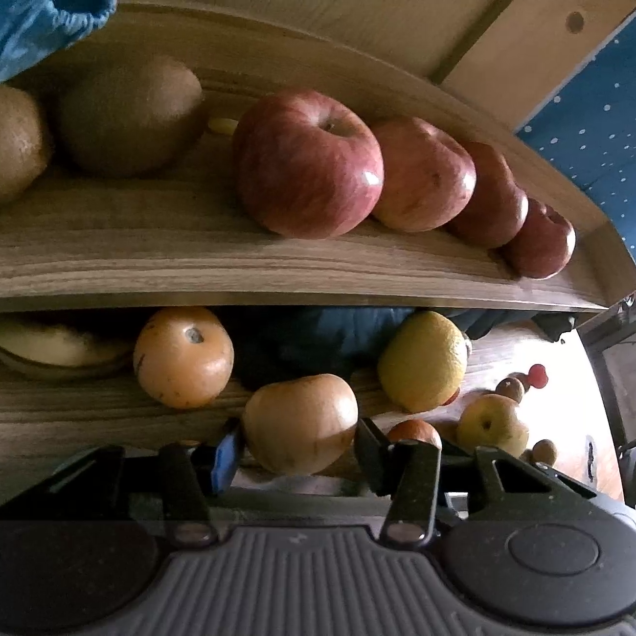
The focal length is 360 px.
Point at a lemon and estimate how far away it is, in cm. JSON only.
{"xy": [421, 367], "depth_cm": 19.9}
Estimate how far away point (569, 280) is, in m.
0.32
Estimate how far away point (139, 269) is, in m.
0.12
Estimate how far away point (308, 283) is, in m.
0.15
